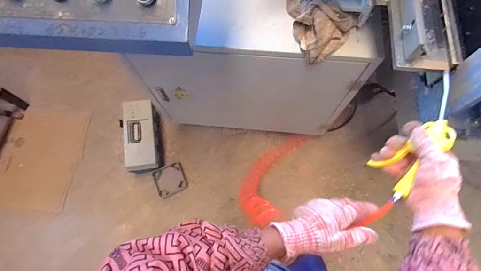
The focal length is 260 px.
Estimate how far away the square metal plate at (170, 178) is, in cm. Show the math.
Endpoints: (155, 185), (185, 174)
Real size: about 16.4 cm
Size in pixels = sqrt((185 - 155)^2 + (185 - 174)^2) = 32 px
Depth = focal length * real size / size in pixels = 260 * 16.4 / 32 = 133.2 cm
